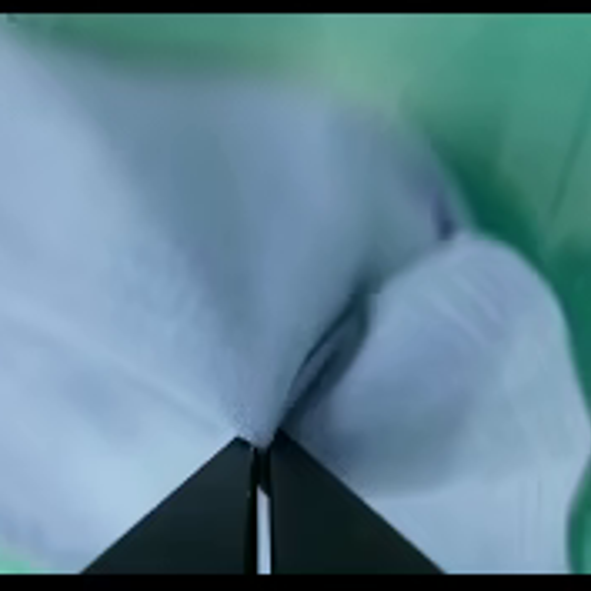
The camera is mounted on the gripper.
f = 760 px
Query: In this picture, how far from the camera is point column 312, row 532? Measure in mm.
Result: 117
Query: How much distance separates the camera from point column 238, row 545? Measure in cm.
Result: 10.9
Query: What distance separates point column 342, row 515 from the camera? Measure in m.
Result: 0.123
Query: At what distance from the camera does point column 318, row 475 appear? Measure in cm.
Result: 13.7
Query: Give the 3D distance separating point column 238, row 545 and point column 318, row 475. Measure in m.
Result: 0.031
